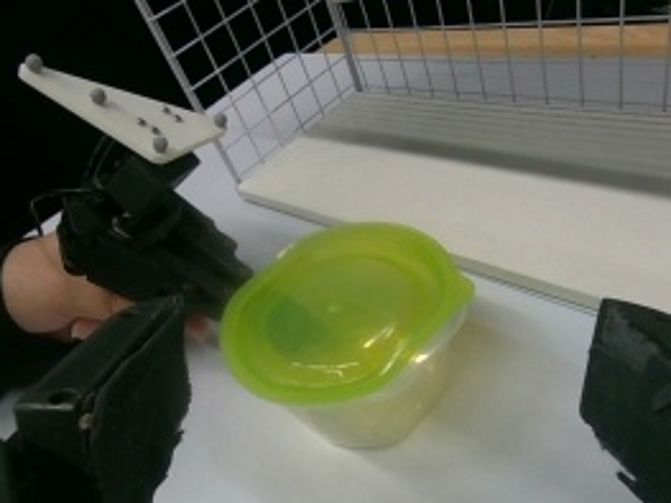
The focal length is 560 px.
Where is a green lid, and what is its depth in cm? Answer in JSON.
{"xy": [338, 312], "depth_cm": 23.9}
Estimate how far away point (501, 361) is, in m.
0.262
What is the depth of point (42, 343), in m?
0.340
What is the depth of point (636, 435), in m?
0.082
